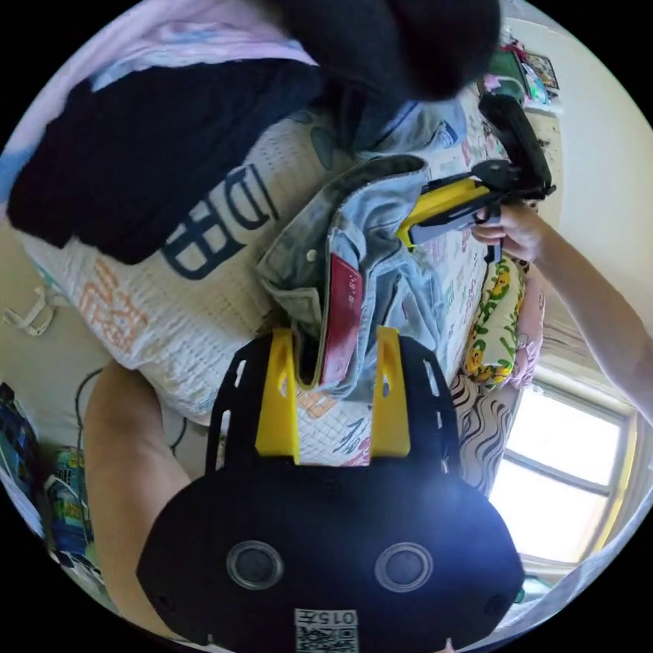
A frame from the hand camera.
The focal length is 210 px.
(1) Camera distance of the spot at <233, 335>? Reply in plain English.
Solution: The distance between the camera and the spot at <233, 335> comes out to 14.3 cm.
(2) Camera distance of the spot at <472, 353>? Reply in plain English.
Solution: The distance between the camera and the spot at <472, 353> comes out to 113.9 cm.
(3) Camera distance of the spot at <192, 407>? Reply in plain English.
Solution: The distance between the camera and the spot at <192, 407> comes out to 13.9 cm.
